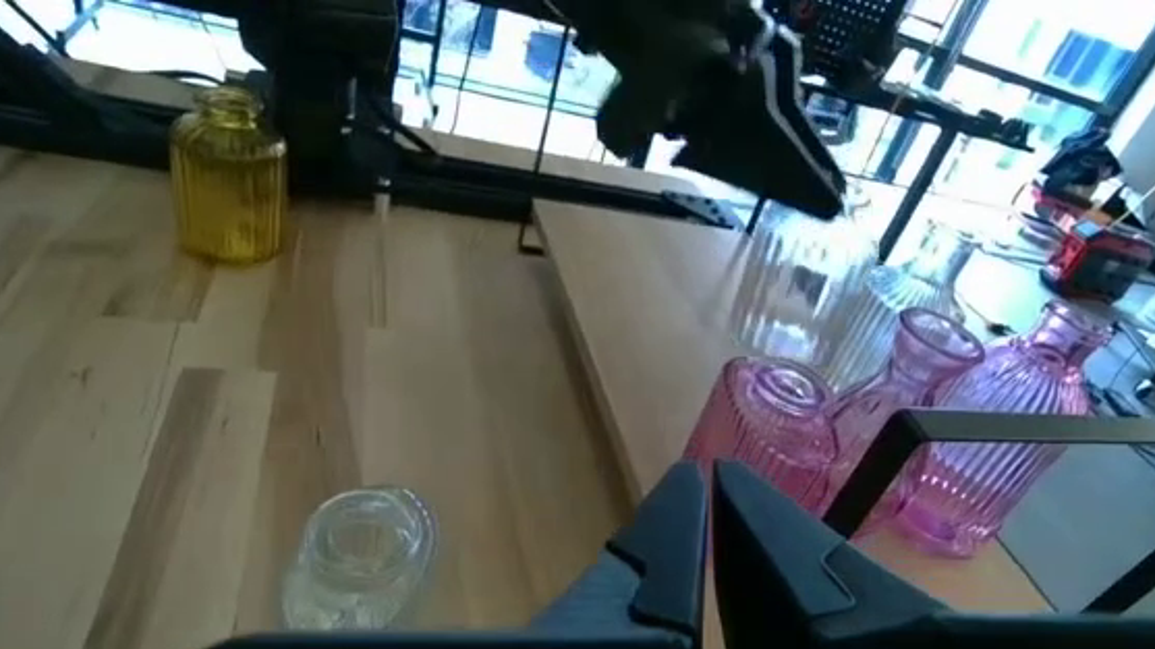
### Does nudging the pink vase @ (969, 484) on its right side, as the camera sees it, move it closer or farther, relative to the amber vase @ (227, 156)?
Closer.

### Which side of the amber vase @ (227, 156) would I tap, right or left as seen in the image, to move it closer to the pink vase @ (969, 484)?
Left.

